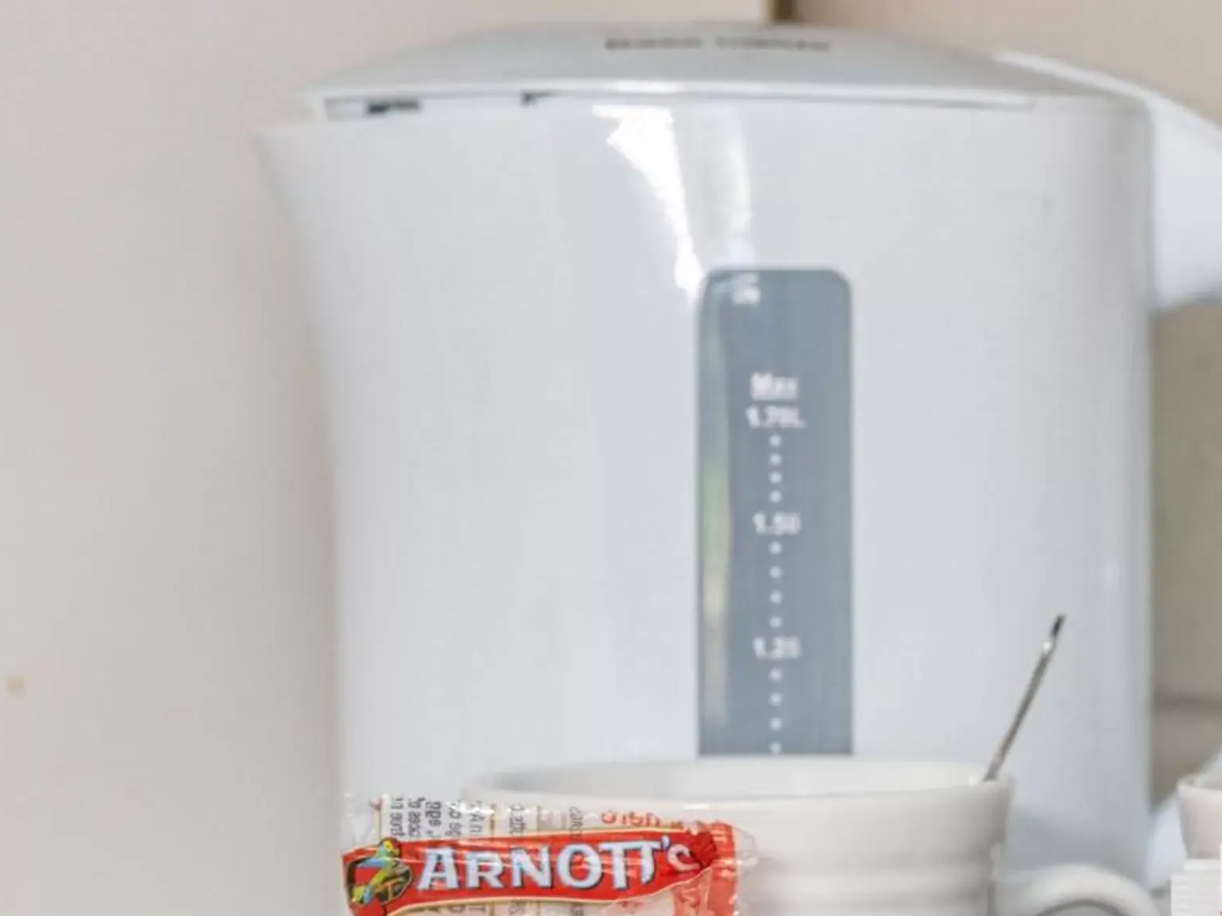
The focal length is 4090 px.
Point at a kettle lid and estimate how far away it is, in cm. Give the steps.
Position in the image: (682, 72)
Endpoints: (305, 93), (1101, 93)
Apparent size = 1101 − 305 = 796 px
Physical size ≈ 15.4 cm
Distance from the camera = focal length × physical size ÷ apparent size = 4090 × 15.4 ÷ 796 = 79.1 cm
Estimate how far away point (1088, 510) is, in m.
0.817
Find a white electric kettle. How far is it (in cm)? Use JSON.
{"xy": [807, 413], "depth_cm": 79.0}
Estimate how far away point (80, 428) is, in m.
0.900
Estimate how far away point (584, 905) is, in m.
0.677
